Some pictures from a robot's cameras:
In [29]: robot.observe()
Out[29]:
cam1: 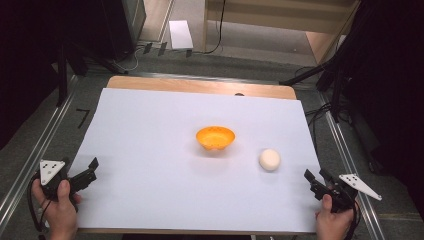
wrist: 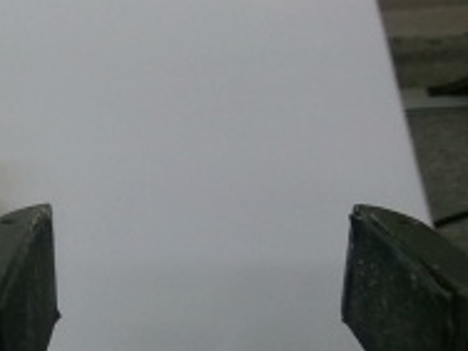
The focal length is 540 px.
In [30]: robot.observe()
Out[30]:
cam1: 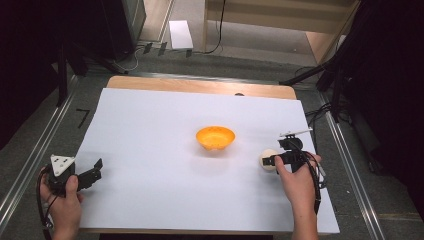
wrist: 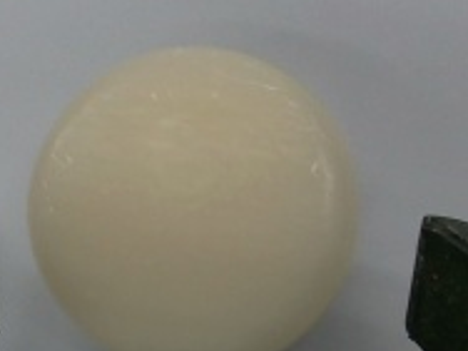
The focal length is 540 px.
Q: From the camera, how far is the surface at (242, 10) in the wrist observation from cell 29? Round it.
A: 30 cm
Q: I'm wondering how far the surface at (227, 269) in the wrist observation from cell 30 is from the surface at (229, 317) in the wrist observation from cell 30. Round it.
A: 1 cm
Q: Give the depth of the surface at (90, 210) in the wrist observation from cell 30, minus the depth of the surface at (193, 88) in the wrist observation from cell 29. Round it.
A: -15 cm
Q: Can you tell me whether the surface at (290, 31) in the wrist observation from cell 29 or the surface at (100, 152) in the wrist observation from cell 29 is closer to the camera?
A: The surface at (100, 152) in the wrist observation from cell 29
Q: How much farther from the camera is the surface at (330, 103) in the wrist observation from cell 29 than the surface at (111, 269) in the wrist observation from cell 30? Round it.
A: 13 cm
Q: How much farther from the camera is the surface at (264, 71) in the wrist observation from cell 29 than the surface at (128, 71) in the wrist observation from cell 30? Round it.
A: 14 cm
